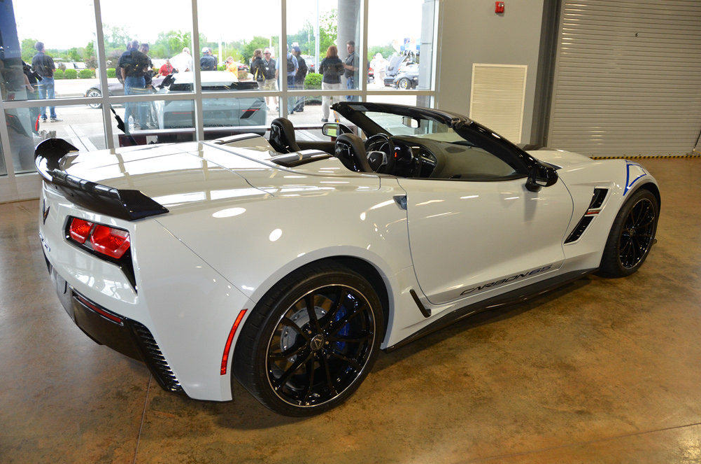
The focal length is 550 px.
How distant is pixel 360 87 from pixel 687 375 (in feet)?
19.1

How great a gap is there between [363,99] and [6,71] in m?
4.25

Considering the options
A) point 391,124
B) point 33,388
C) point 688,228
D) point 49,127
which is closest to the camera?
point 33,388

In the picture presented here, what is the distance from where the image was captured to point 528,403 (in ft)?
7.86

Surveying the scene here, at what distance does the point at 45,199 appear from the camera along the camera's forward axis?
234 cm

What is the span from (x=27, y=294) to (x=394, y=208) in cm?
253

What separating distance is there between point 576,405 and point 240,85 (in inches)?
229

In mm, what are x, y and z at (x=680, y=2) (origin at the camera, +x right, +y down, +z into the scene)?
(5477, -3811, 9048)

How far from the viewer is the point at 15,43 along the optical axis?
5872 millimetres

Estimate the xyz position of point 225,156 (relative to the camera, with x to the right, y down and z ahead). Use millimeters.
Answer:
(-605, -366, 2653)

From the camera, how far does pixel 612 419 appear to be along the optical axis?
2292mm

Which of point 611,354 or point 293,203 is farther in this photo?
point 611,354

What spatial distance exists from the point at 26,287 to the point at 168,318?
2.26m

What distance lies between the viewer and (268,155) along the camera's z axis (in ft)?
8.71

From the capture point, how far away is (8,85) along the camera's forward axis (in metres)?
5.89

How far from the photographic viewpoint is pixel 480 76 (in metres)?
7.88

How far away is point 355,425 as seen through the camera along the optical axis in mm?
2237

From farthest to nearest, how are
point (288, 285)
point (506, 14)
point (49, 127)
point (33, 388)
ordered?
point (506, 14) → point (49, 127) → point (33, 388) → point (288, 285)

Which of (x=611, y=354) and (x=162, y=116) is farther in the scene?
(x=162, y=116)

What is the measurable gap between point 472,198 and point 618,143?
8.04 m

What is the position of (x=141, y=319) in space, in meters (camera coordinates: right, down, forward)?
(-0.70, 0.29, 1.85)

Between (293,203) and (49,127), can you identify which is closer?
(293,203)

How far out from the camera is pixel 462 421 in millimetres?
2264
